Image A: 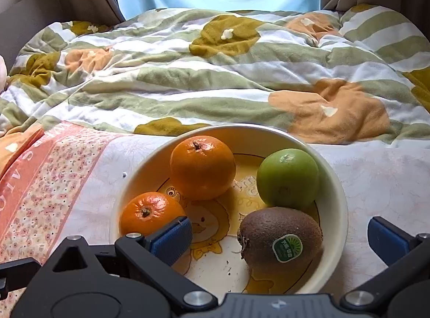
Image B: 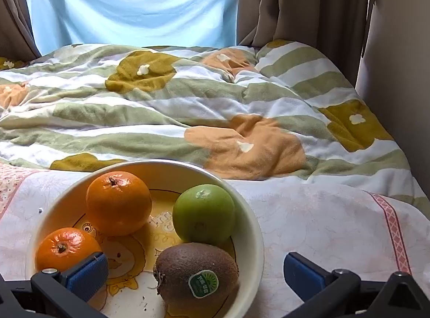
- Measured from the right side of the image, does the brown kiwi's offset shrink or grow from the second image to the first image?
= shrink
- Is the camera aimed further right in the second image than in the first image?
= yes
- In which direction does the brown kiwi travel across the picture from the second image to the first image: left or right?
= right
